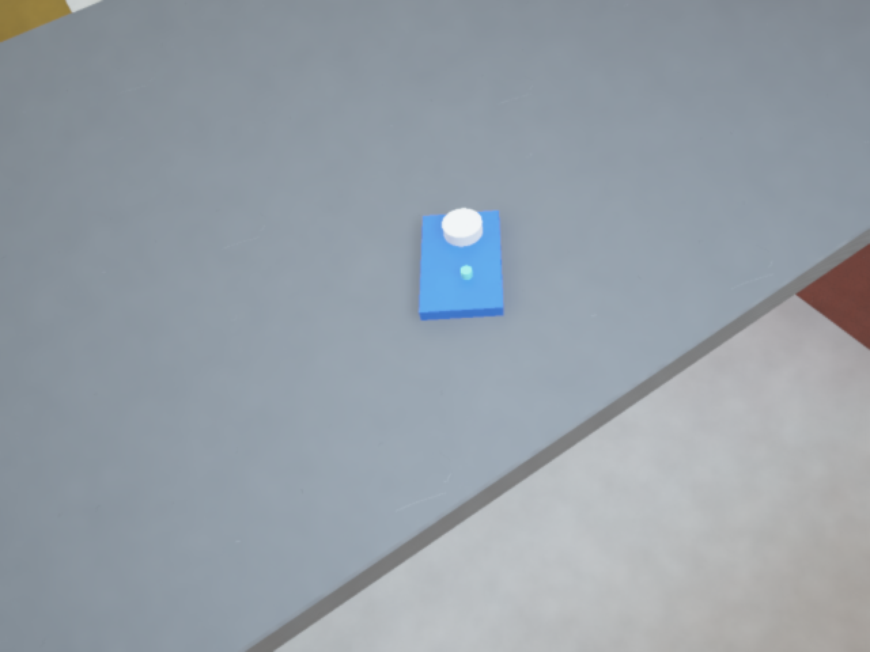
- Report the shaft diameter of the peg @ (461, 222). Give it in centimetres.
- About 3 cm.
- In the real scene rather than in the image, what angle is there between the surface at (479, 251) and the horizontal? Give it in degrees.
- About 0°.
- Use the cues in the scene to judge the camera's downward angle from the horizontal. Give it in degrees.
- About 53°.
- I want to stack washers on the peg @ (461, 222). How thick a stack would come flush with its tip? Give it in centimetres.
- About 1 cm.
